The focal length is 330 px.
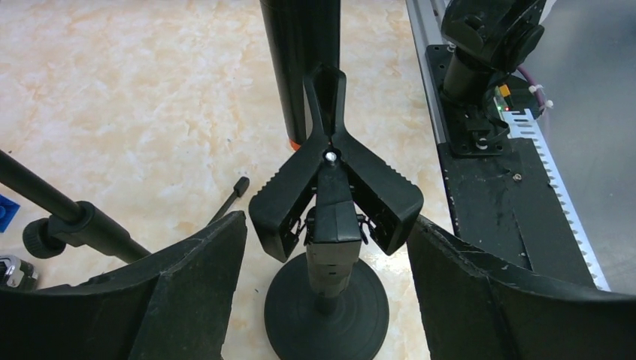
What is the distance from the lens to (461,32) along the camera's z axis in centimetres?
31.9

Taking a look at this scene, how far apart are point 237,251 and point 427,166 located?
287 mm

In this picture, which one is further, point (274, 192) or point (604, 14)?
point (604, 14)

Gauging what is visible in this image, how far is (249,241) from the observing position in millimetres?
328

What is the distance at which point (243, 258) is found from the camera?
1.047 feet

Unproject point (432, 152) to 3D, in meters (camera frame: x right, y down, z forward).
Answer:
(0.135, -0.032, 0.381)

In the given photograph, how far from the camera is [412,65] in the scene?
462mm

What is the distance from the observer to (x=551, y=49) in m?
0.472

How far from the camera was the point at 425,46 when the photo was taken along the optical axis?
0.484 metres

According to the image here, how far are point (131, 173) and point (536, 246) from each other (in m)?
0.437

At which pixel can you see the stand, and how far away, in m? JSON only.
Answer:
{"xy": [326, 311], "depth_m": 0.277}

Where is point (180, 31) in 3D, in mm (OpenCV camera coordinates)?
(-219, -235, 514)

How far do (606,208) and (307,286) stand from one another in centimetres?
32.3

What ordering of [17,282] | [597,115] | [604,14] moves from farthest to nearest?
[604,14], [597,115], [17,282]

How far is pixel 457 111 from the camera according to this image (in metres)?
0.399

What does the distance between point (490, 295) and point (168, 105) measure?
446 millimetres

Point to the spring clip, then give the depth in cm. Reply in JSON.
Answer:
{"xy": [329, 191], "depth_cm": 10.0}

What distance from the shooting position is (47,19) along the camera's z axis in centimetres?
53.8

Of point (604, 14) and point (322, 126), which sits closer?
point (322, 126)
